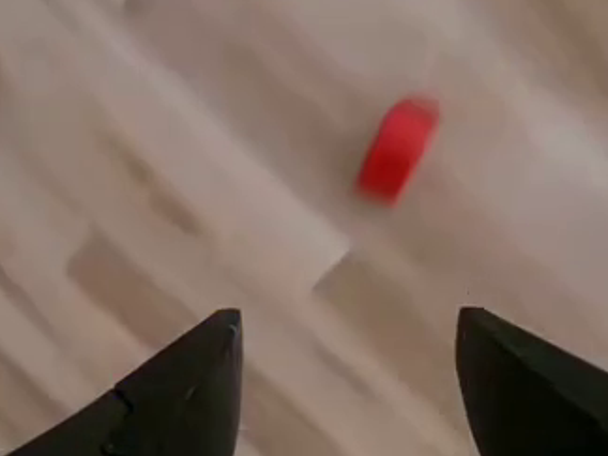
**Question:** Point 558,218 — depth? Measure in meters. Just the number.
**Answer:** 0.230

**Question:** Point 396,353 — depth? Measure in meters. Just the number.
**Answer:** 0.278

**Question:** Point 509,252 — depth? Measure in meters. Just the number.
**Answer:** 0.242

**Question:** Point 190,239 — depth? Measure in meters. Just the number.
**Answer:** 0.295

**Question:** Point 282,156 — depth? Measure in meters. Just the number.
**Answer:** 0.261

**Question:** Point 8,23 — depth? Measure in meters. Just the number.
**Answer:** 0.286

**Question:** what is distance between point 8,23 and point 282,156
Measure in meters. Just the number.
**Answer:** 0.149

